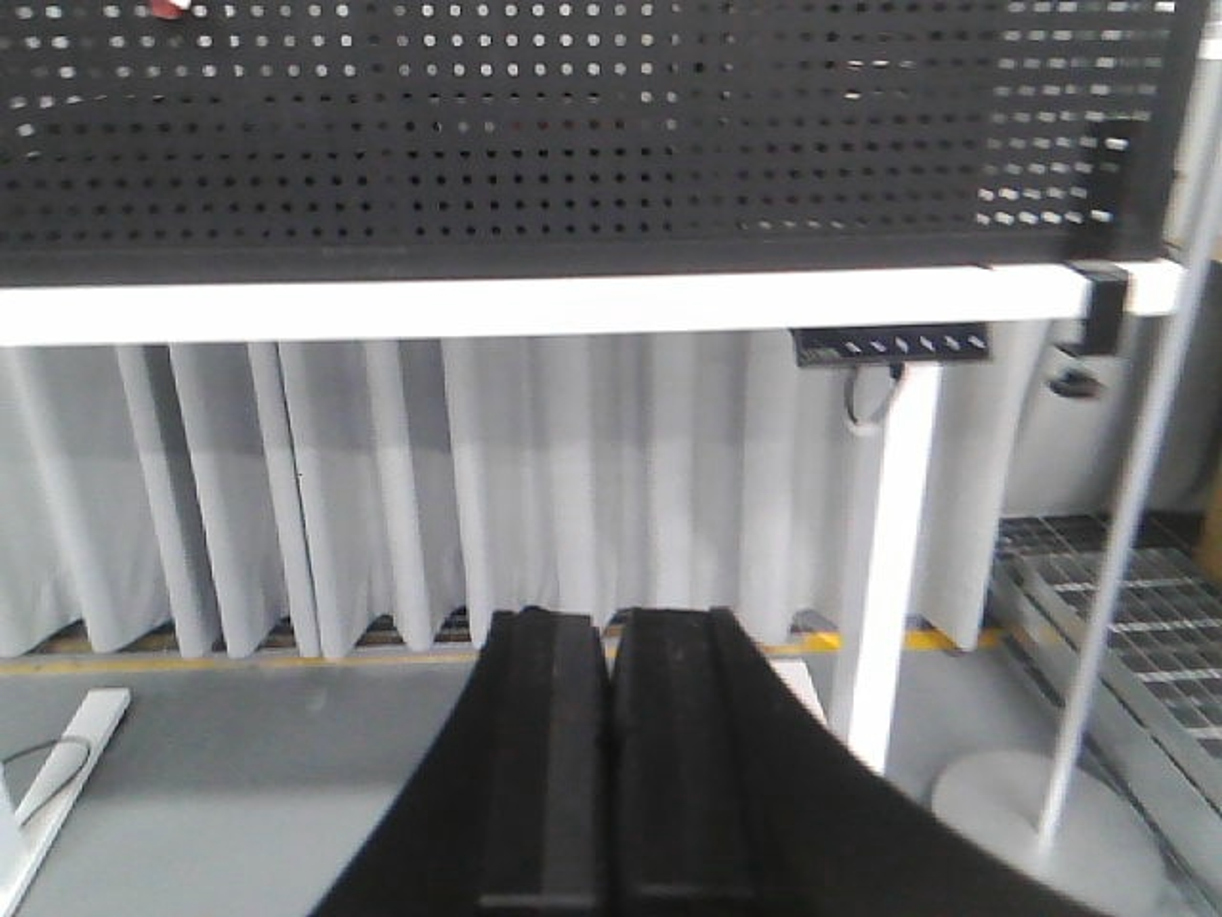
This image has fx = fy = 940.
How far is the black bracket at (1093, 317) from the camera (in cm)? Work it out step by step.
Real size ≈ 6.3 cm
Edges: (1088, 356), (1101, 261)
Size in pixels = √((1101 - 1088)² + (356 - 261)²) = 96 px
Distance = focal length · real size / size in pixels = 940 · 6.3 / 96 = 61.7 cm
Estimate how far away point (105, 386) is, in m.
1.40
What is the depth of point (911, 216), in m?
0.63
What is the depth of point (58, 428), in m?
1.39
